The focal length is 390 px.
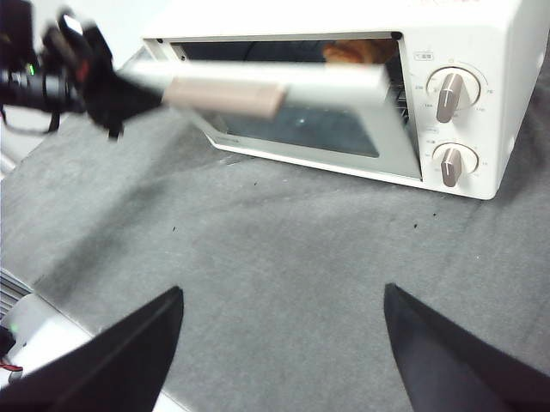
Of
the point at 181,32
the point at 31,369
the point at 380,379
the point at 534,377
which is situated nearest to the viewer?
the point at 534,377

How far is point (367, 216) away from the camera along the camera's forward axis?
423 millimetres

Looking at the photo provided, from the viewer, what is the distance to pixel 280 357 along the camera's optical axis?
363 mm

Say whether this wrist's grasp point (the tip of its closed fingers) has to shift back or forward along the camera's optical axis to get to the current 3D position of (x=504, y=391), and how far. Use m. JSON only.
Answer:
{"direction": "back", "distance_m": 0.056}

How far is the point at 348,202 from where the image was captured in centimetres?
44.4

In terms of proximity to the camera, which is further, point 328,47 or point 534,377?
point 328,47

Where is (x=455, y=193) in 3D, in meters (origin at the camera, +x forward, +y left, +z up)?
(0.371, -0.165, 0.011)

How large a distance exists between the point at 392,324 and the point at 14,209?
2.510ft

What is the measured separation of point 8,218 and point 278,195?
0.51 meters

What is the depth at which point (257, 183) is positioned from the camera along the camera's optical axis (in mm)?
515

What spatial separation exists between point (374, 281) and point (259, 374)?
0.455 feet

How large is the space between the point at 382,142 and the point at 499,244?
141mm

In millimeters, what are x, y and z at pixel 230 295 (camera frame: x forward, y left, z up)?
(424, 56, -100)

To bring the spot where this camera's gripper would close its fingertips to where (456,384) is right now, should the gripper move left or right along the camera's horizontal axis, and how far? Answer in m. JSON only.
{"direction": "right", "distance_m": 0.035}

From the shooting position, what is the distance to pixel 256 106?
0.32 metres

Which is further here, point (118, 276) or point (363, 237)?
point (118, 276)

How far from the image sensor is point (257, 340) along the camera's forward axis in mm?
381

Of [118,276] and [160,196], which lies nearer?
[118,276]

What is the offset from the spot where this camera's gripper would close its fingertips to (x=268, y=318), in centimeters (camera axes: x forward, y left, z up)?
(26.8, 1.4, -8.5)

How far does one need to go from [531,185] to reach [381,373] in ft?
0.76

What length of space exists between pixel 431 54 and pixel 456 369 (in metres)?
0.24

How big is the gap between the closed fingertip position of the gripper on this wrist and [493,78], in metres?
0.22

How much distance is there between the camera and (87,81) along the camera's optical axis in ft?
1.31

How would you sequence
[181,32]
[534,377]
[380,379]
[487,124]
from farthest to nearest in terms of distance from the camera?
[181,32]
[380,379]
[487,124]
[534,377]

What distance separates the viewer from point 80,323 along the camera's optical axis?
475mm

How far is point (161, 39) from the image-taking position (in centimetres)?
41.5

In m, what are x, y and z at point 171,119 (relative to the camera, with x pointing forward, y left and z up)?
(0.688, 0.196, 0.151)
